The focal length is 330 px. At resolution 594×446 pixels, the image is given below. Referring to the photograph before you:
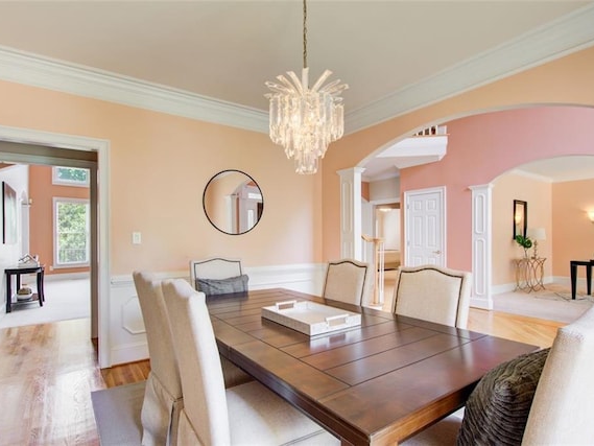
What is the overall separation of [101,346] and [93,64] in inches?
97.8

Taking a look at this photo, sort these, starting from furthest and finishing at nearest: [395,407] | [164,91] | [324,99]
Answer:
1. [164,91]
2. [324,99]
3. [395,407]

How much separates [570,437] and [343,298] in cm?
178

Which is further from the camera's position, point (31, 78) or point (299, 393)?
point (31, 78)

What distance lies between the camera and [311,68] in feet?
9.39

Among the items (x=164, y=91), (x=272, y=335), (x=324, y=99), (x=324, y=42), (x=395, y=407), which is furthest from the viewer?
(x=164, y=91)

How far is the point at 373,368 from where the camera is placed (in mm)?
1226

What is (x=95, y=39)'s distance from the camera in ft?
8.11

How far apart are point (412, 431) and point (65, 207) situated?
10215 millimetres

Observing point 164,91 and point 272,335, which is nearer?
point 272,335

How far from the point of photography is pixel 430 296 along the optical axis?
201cm

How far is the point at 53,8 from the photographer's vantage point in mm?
2148

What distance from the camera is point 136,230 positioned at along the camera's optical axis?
127 inches

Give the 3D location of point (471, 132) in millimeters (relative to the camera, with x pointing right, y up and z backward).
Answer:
(2974, 1548, -5553)

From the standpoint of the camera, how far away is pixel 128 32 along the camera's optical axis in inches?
94.3

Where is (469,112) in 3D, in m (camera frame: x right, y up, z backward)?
(1.47, 0.94, -2.78)

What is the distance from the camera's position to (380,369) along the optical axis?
1217 millimetres

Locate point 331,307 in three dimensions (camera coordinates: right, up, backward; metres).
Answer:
(0.22, -0.53, -2.07)

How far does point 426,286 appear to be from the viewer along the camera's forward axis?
205 cm

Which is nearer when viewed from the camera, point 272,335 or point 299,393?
point 299,393

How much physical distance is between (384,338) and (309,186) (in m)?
3.04

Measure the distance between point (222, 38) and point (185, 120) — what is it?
49.8 inches

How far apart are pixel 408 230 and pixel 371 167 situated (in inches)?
60.1
